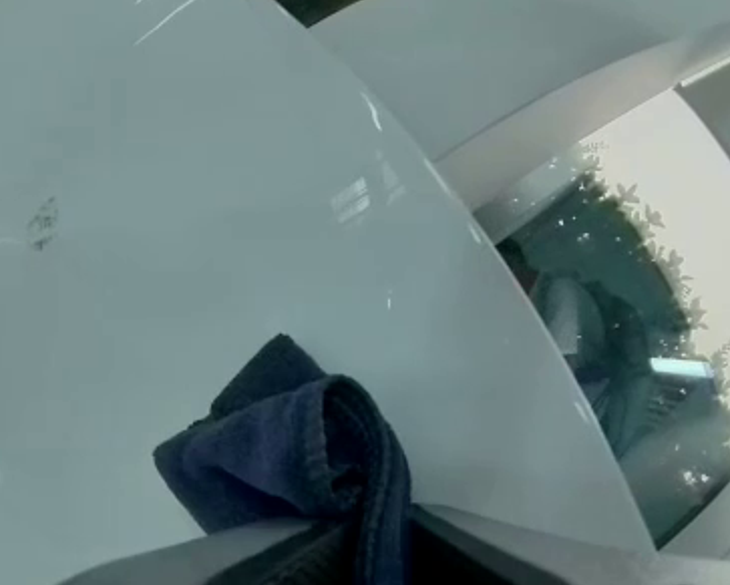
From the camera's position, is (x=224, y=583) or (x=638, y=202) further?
(x=638, y=202)

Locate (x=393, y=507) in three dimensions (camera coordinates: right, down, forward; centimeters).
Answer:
(0.9, 6.9, 8.1)

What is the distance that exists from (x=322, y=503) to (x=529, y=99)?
29.5cm

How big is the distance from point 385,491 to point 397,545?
0.060 feet

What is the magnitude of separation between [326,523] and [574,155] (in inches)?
30.45

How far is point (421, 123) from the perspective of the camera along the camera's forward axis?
22.0 cm

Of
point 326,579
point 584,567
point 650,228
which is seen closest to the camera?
point 584,567

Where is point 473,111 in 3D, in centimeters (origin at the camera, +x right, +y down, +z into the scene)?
(7.8, -14.0, 21.5)

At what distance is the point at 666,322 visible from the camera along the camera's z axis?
508 millimetres

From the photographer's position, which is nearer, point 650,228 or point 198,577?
point 198,577

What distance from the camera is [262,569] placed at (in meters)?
0.051

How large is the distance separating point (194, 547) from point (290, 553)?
0.028 m

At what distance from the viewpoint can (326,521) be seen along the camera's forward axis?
0.255ft

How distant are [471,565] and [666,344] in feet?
2.655

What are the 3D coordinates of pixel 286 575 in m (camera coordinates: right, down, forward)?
(-0.021, 0.066, 0.051)

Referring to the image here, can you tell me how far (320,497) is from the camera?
0.276 feet

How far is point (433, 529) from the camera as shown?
6.8 centimetres

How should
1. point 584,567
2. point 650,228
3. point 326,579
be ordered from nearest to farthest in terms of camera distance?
point 584,567, point 326,579, point 650,228

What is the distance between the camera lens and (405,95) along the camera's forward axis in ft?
0.748

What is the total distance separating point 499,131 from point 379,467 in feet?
0.844

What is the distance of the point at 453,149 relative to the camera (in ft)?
0.698

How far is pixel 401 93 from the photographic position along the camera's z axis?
0.229 meters
